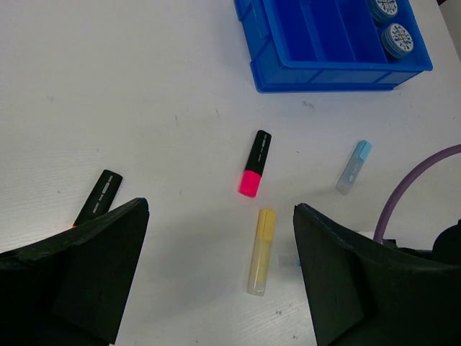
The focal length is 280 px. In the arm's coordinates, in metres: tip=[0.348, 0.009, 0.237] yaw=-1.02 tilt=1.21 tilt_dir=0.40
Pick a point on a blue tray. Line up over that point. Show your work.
Blue tray: at (310, 45)
Where the gripper would land: (158, 238)
Gap right in the image ≈ 0.206 m
Gap up in the image ≈ 0.309 m
Image right, in the arm's axes = (cos(yaw), sin(yaw)) = (cos(-1.02), sin(-1.02)) = (0.523, -0.852)
Image up, in the arm's axes = (-sin(yaw), cos(yaw)) = (0.852, 0.523)
Move = gap right * image right + gap up * image up = 0.206 * (0.523, -0.852) + 0.309 * (0.852, 0.523) = (0.371, -0.014) m
New position = tip + move = (0.348, 0.009) + (0.371, -0.014) = (0.719, -0.005) m
Distance to move = sqrt(0.371^2 + (-0.014)^2) = 0.371 m
Lined up already (within 0.02 m)? 0.371 >= 0.02, so no
